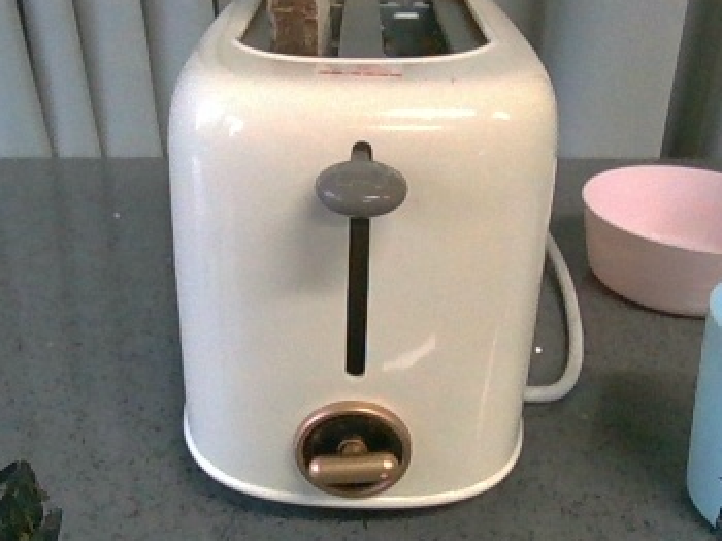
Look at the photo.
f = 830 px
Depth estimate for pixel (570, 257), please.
Roughly 49.9 cm.
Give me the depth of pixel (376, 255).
Roughly 24.7 cm.
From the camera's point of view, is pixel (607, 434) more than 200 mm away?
Yes.
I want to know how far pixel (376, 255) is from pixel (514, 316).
Roughly 5.5 cm.
